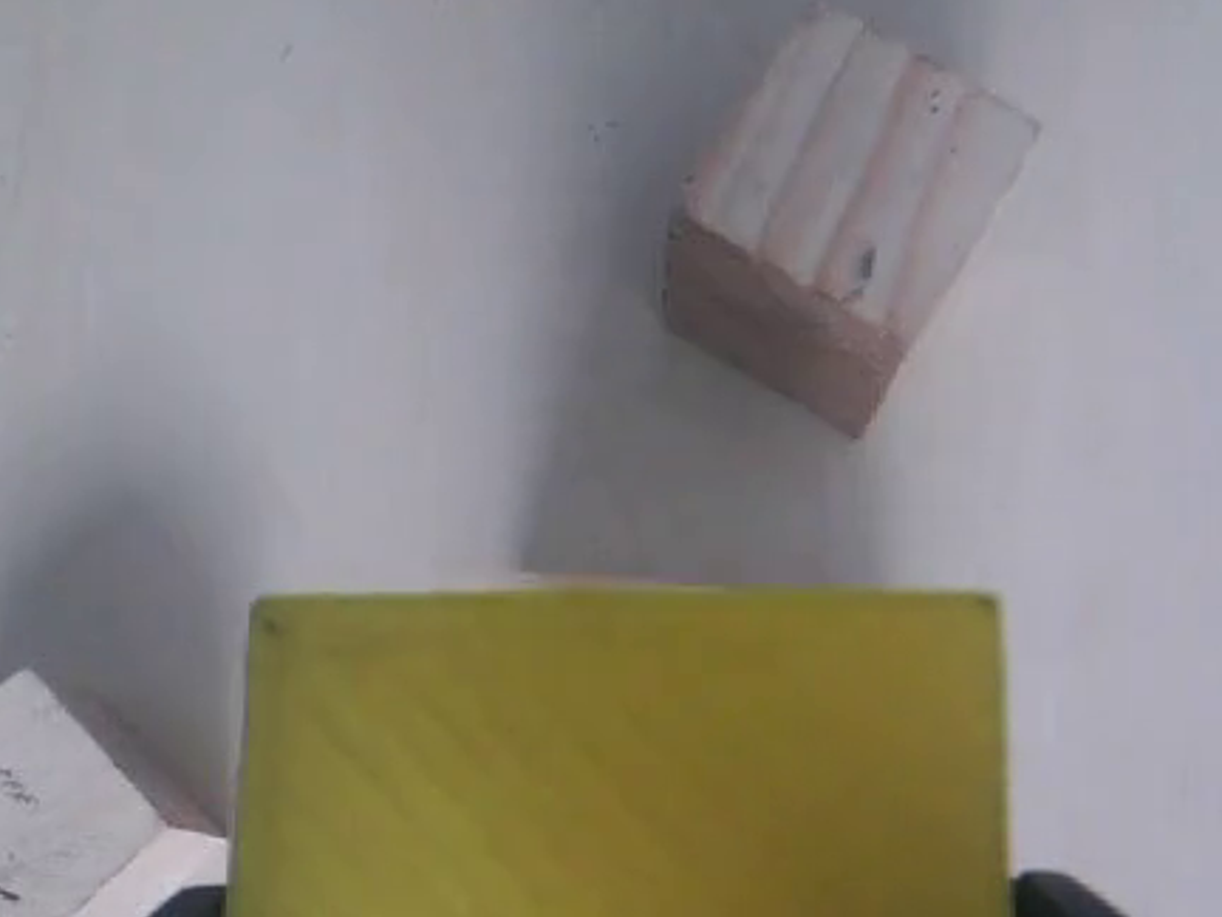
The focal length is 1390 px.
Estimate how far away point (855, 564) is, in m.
0.285
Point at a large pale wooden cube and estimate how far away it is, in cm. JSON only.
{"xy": [847, 196], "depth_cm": 25.1}
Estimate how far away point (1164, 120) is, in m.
0.306
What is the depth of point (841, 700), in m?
0.104
